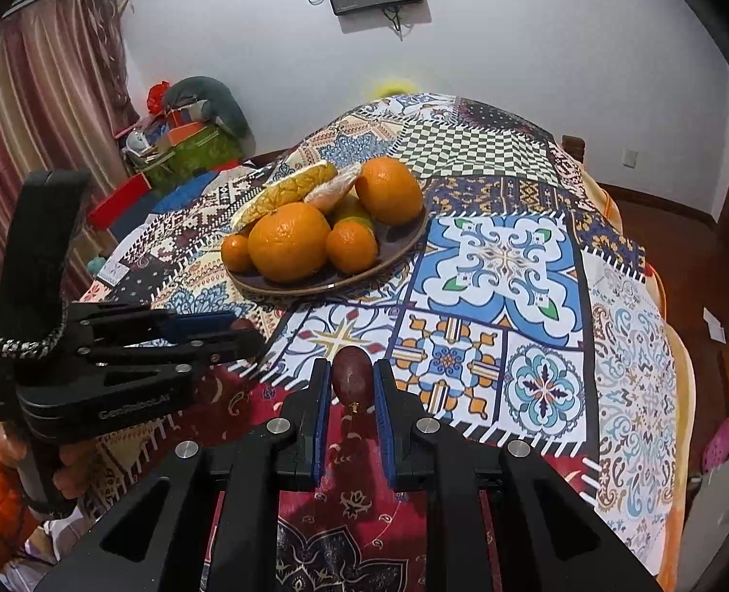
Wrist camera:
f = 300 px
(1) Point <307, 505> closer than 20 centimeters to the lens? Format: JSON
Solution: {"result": true}
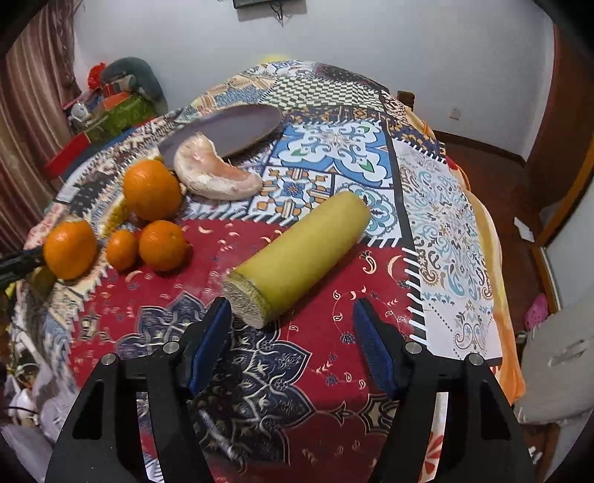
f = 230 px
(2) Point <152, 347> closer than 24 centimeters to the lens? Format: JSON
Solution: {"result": true}
